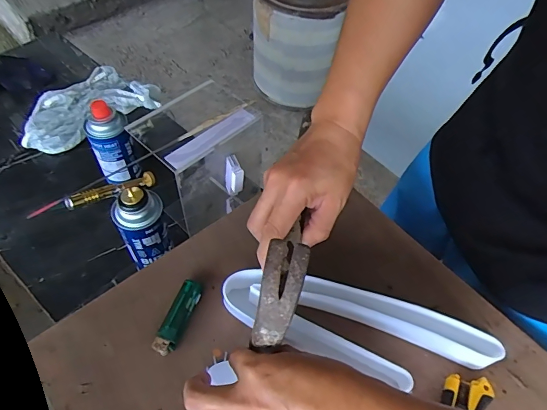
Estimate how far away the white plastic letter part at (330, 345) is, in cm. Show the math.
Endpoints: (229, 275), (486, 367)
Physical span ≈ 28.3 cm
Span in the image = √((486 − 229)² + (367 − 275)²) = 273 px
Focal length ≈ 400 px
Depth = focal length × physical span / span in the image = 400 × 28.3 / 273 = 41.5 cm
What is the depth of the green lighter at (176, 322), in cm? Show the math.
Endpoints: (196, 281), (159, 353)
Physical span ≈ 8.7 cm
Span in the image = √((196 − 159)² + (353 − 281)²) = 81 px
Depth = focal length × physical span / span in the image = 400 × 8.7 / 81 = 43.0 cm
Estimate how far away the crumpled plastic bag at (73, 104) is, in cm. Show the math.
Endpoints: (23, 147), (155, 85)
Physical span ≈ 31.0 cm
Span in the image = √((155 − 23)² + (147 − 85)²) = 146 px
Depth = focal length × physical span / span in the image = 400 × 31.0 / 146 = 84.9 cm
